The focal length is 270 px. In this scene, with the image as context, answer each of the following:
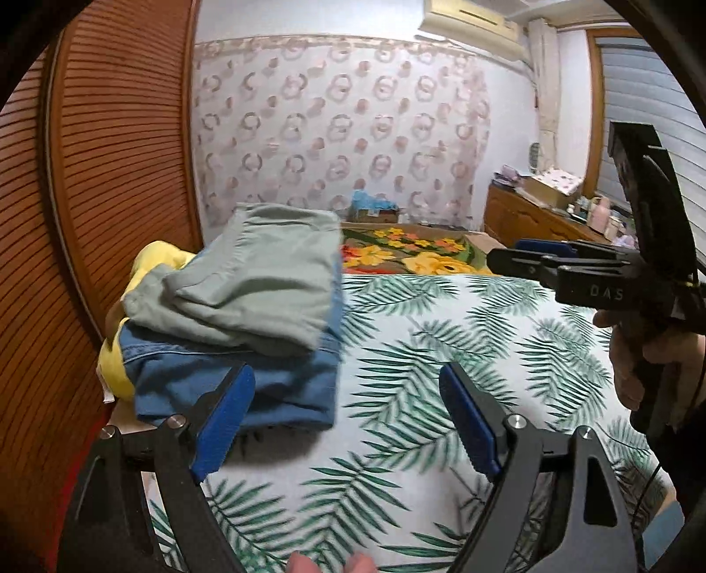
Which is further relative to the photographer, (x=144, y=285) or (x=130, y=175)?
(x=130, y=175)

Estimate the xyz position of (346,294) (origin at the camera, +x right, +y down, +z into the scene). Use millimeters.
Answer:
(1, -3, 365)

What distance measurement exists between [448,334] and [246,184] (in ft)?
6.343

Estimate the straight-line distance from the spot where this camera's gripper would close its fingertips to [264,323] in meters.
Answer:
0.062

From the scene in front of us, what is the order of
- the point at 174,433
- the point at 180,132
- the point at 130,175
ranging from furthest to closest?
1. the point at 180,132
2. the point at 130,175
3. the point at 174,433

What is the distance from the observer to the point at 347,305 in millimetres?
345

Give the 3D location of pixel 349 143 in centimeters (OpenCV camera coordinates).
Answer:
(2.6, -107.9, 171.3)

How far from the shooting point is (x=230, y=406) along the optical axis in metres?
0.084

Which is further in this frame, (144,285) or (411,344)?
(411,344)

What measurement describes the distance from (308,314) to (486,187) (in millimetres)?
2247

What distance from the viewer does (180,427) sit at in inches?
2.52

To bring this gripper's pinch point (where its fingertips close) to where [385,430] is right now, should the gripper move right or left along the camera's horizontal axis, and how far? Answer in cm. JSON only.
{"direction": "right", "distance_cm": 3.3}

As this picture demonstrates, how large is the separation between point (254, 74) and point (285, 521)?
2.178 meters

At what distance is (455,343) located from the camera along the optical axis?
0.291 meters

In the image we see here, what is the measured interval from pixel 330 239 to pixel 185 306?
0.160m

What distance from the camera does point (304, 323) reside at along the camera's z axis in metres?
0.170

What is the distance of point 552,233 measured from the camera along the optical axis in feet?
4.282

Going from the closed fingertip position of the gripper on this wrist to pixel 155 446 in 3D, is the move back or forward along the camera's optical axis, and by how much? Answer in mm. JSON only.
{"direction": "back", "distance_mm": 75}

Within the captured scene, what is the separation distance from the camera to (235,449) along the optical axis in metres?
0.176

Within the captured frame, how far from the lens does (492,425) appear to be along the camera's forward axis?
0.225 feet

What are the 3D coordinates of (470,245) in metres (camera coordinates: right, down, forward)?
(0.648, -0.270, 1.305)

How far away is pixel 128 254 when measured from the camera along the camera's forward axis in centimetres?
57.9

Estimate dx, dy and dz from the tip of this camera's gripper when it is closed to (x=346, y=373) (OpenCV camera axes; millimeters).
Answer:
(1, 37, 122)

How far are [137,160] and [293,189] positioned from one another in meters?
1.373

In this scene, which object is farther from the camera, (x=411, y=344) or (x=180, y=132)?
(x=180, y=132)

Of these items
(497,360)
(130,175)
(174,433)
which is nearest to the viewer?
(174,433)

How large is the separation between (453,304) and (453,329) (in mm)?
55
